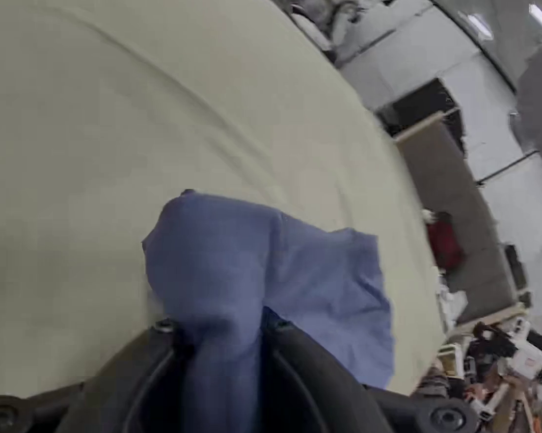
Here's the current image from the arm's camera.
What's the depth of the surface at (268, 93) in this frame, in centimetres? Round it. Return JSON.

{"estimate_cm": 37}

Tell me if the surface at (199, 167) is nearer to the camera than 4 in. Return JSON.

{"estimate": false}

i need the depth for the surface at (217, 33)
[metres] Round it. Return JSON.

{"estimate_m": 0.33}

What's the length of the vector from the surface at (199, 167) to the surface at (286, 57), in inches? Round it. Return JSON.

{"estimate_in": 19}

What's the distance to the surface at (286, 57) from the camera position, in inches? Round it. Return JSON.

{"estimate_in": 22}

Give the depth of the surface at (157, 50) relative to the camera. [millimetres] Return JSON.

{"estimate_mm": 217}

